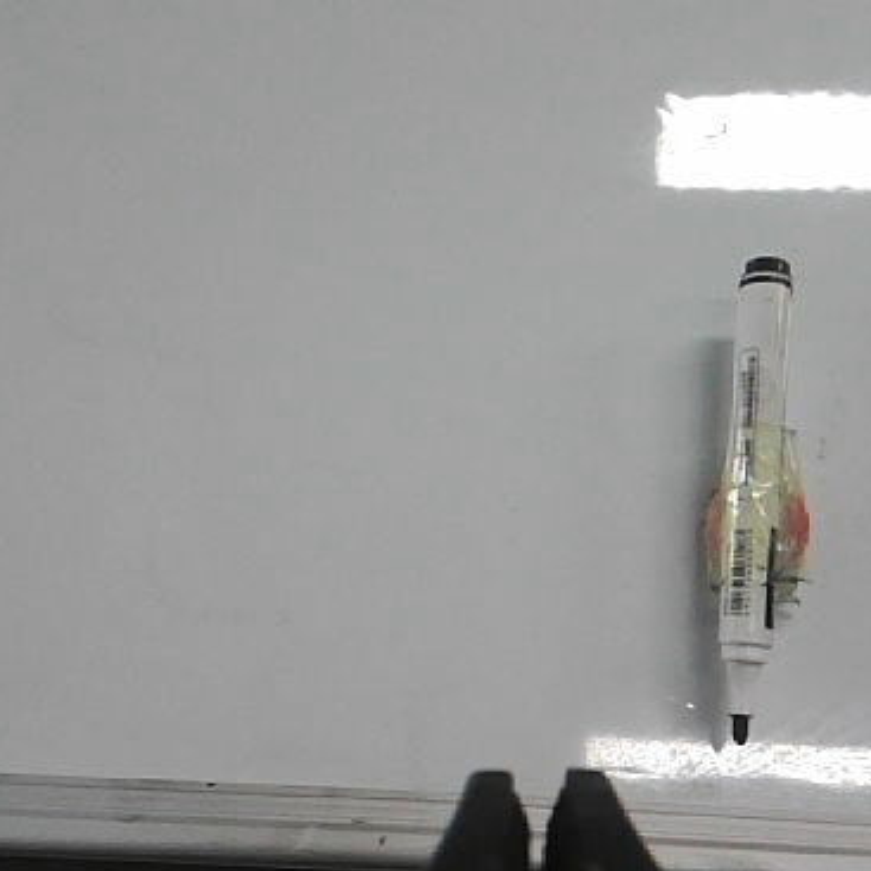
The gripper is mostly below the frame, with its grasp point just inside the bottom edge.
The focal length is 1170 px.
1. How much does the wrist need to advance for the fingertips to be even with the marker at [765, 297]? Roughly is fine. Don't use digits.
twenty-three centimetres
2. how much do we shift the wrist sideways to center the fingers on the marker
Roughly is fine. Don't use digits.
seven centimetres right
3. Am I supposed to move up or down in my camera frame to point at the marker?
up
